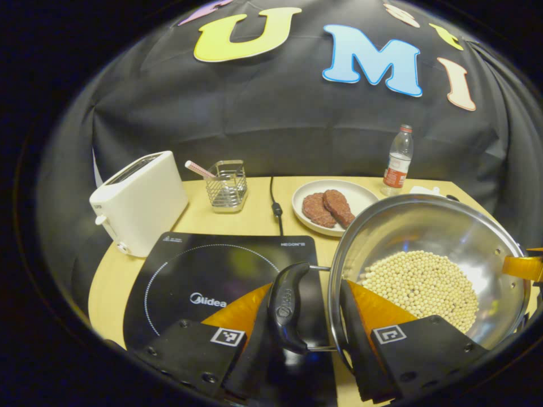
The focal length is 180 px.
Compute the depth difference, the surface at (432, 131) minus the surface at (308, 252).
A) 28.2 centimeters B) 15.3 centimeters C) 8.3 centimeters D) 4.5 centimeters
B
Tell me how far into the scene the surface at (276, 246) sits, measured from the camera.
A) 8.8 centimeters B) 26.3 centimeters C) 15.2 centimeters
B
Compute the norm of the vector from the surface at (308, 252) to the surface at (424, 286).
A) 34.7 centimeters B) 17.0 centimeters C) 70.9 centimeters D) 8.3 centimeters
B
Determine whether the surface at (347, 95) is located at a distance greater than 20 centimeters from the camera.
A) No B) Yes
B
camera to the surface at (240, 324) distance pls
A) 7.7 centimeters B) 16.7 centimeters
A
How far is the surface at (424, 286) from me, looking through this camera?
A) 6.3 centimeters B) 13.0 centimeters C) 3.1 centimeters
B
